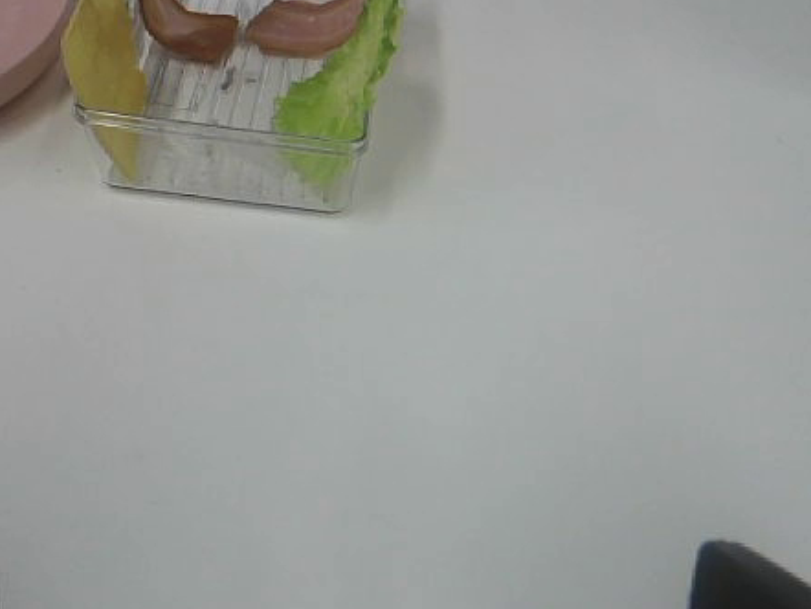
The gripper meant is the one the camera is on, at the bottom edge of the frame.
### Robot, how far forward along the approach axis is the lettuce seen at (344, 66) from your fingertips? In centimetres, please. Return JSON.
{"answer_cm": 35.7}

